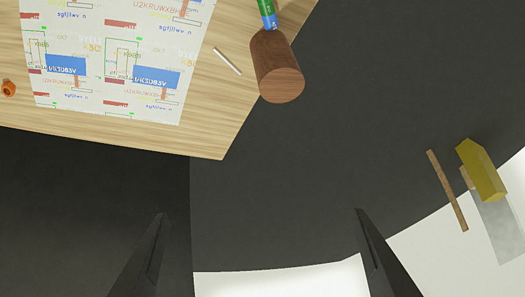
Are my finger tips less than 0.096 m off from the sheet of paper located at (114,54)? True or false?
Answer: False.
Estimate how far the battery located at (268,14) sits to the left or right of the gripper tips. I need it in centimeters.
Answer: right: 1.1
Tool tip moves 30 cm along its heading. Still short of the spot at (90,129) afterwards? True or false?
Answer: False.
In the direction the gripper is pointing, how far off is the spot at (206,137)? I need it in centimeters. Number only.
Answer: 22.5
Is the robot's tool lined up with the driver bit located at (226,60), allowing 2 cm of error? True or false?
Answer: False.
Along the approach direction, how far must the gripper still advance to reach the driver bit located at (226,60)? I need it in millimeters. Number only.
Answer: 184
